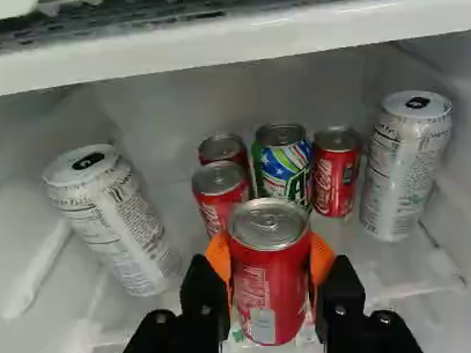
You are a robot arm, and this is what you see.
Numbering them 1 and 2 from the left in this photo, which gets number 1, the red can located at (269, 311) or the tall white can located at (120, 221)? The tall white can.
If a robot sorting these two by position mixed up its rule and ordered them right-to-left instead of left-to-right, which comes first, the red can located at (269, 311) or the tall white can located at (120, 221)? The red can.
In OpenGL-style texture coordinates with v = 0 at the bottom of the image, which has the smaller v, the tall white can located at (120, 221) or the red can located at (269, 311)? The red can.
